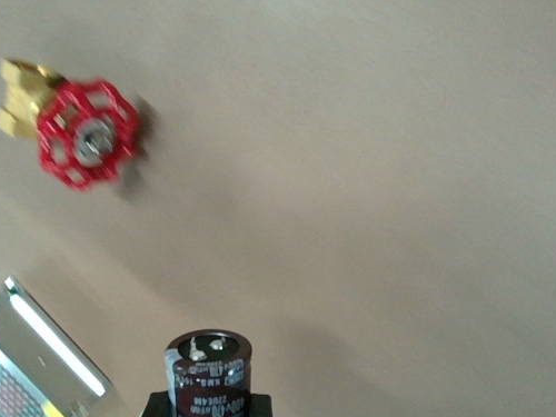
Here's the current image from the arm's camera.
Is the red valve thinner than 0.74 inches in width? (yes/no) Answer: No.
Could you check if the dark cylindrical capacitor is to the left or right of the red valve in this image? Answer: Right.
In the camera image, is the dark cylindrical capacitor up or down from the red valve? Answer: Down.
